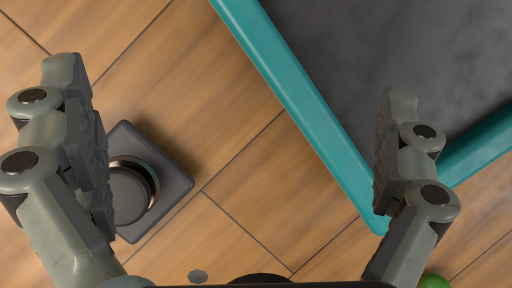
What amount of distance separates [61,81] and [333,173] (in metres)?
0.212

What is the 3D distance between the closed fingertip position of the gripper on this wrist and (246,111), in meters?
0.183

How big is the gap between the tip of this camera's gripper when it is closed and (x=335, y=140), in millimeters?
138

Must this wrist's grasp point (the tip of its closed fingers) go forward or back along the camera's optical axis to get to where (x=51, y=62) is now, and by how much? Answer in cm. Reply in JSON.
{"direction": "back", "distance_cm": 2.7}

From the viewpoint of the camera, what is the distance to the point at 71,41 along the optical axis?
300mm

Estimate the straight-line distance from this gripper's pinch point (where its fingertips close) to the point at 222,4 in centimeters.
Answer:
12.1

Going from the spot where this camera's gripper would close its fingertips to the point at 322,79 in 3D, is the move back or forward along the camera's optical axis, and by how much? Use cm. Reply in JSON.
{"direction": "forward", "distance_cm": 12.8}

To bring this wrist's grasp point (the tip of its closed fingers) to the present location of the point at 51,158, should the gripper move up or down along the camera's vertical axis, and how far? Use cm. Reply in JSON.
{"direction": "down", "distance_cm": 2.1}

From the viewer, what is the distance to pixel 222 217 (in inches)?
13.82

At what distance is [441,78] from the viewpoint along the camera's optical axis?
0.280 metres

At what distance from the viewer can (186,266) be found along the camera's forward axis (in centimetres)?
36.1

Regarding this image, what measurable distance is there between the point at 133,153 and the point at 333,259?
23.7 cm

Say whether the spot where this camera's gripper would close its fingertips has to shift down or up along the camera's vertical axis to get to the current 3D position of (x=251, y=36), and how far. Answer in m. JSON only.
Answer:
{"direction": "up", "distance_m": 0.059}

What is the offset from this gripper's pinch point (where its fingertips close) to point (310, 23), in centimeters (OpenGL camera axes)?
(4.8, 7.5, -11.7)

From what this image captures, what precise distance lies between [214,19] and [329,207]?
21.8 cm

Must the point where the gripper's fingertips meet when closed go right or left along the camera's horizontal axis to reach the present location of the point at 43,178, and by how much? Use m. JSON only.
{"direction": "left", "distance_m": 0.043}

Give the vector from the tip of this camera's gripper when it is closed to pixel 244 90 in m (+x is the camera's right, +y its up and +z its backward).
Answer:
(-0.005, 0.033, -0.177)

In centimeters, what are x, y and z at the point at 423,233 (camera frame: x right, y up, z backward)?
(4.4, -2.4, -9.0)

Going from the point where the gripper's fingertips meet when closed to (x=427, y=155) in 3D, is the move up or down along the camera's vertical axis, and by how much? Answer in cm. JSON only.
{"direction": "down", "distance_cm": 2.1}

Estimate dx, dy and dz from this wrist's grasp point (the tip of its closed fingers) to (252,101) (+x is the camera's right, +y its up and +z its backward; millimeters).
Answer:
(3, 23, -180)
